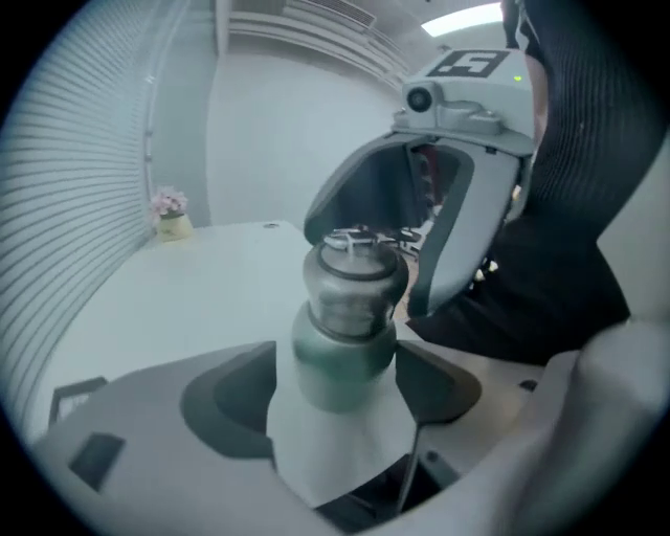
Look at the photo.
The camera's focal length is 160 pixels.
From this vantage point, how far off is the surface at (251, 148)?
[1] 1.24 metres
[2] 1.77 metres
[3] 2.53 metres
[4] 0.87 metres
[1]
From this vantage point, how far off is the surface at (338, 361)?
[1] 0.05 metres
[2] 0.07 metres
[2]
From this vantage point, how far off is the surface at (377, 338)?
[1] 0.13 metres
[2] 0.04 metres
[3] 0.22 metres
[4] 0.08 metres
[4]
From this vantage point, how far off is the surface at (335, 203)?
[1] 0.22 metres
[2] 0.05 metres
[3] 0.10 metres
[3]
From this vantage point, how far off is the surface at (223, 236)?
[1] 0.48 metres
[2] 0.32 metres
[1]
From this vantage point, how far off is the surface at (317, 220)?
[1] 0.17 metres
[2] 0.46 metres
[3] 0.10 metres
[4] 0.28 metres
[3]
Guess how far the surface at (357, 219) is from the lens.
[1] 0.12 metres
[2] 0.06 metres
[1]
